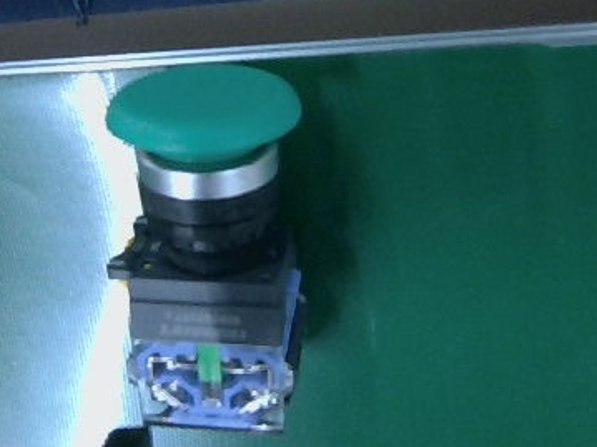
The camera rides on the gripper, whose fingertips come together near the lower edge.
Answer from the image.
Q: Quick one: lateral offset from the jaws to the green button? Measure in mm. No need to be exact. Spell it out.
A: thirty-seven millimetres to the left
Q: To point my fingers straight at the green button, up or down in my image?
A: up
